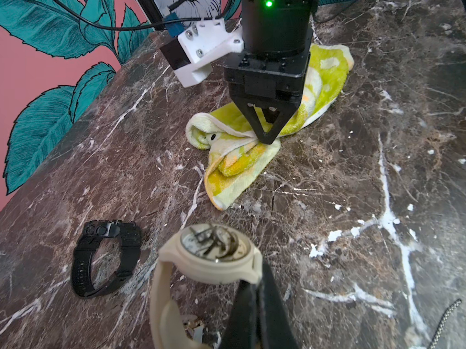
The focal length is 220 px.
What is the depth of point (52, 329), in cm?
24.2
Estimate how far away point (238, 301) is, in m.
0.07
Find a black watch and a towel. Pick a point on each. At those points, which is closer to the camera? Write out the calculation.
Black watch: at (98, 230), depth ≈ 23.7 cm
Towel: at (218, 131), depth ≈ 29.3 cm
Comparison: 23.7 < 29.3
Closer to the camera: black watch
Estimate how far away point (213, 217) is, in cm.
26.3
